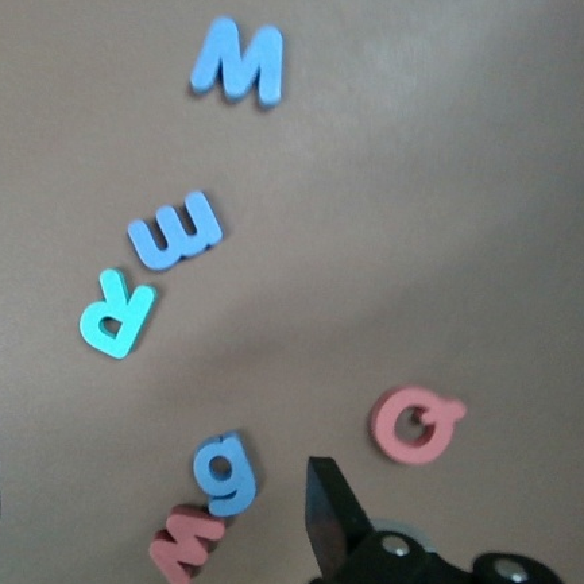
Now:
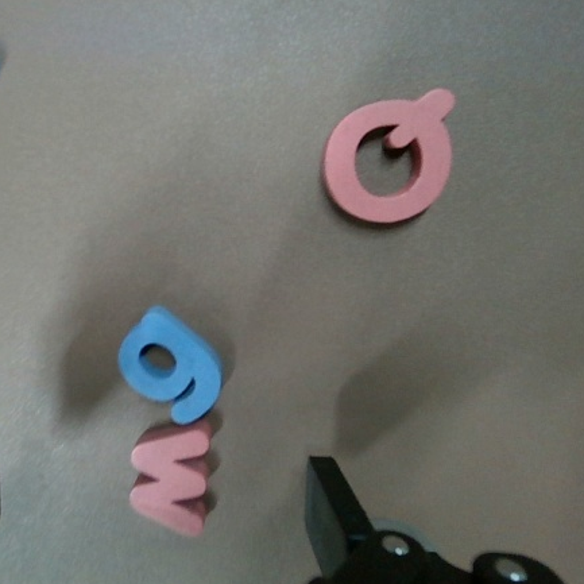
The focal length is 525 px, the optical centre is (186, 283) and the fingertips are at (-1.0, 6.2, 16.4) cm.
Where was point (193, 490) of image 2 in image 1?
[196, 559]
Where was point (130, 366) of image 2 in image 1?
[202, 463]
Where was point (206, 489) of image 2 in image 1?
[204, 562]
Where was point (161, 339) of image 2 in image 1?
[230, 456]
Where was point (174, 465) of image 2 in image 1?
[193, 538]
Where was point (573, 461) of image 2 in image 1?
out of view
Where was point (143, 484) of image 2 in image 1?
[165, 541]
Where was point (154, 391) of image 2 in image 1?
[207, 485]
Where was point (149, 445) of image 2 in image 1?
[183, 518]
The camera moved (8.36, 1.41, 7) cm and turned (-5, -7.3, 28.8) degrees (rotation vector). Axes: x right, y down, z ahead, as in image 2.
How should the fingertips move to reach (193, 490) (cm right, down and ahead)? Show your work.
Same point in image 1: (196, 559)
Lens distortion: small
Corrected for the turn = (196, 559) rotated by (5, 7.3, -28.8) degrees = (379, 457)
Shift in x = 379 - 193 = 186 px
Pixels from centre = 379 - 186 = 193 px
Depth = (focal length * move right - pixels from centre * move ahead) / shift = (525 * 8.36 - 193 * 7) / 186 = (4389 - 1351) / 186 = 3038 / 186 = 16.3 cm
Right of the camera = (x - centre x) * depth / focal length = (193 - 186) * 16.3 / 525 = 0.2 cm
Down from the camera = (y - centre y) * depth / focal length = (490 - 283) * 16.3 / 525 = 6.4 cm
From the fingertips = (right, down, depth) - fingertips = (0.2, 6.4, 16.3) - (-1.0, 6.2, 16.4) = (1.2, 0.2, -0.1) cm
Would closing now pinch that exact spot? yes
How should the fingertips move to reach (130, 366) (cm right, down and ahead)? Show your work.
Same point in image 1: (202, 463)
Lens distortion: small
Corrected for the turn = (202, 463) rotated by (5, 7.3, -28.8) degrees = (340, 372)
Shift in x = 340 - 130 = 210 px
Pixels from centre = 340 - 186 = 154 px
Depth = (focal length * move right - pixels from centre * move ahead) / shift = (525 * 8.36 - 154 * 7) / 210 = (4389 - 1078) / 210 = 3311 / 210 = 15.8 cm
Right of the camera = (x - centre x) * depth / focal length = (130 - 186) * 15.8 / 525 = -1.7 cm
Down from the camera = (y - centre y) * depth / focal length = (366 - 283) * 15.8 / 525 = 2.5 cm
From the fingertips = (right, down, depth) - fingertips = (-1.7, 2.5, 15.8) - (-1.0, 6.2, 16.4) = (-0.7, -3.7, -0.6) cm
Would closing now pinch that exact spot? no
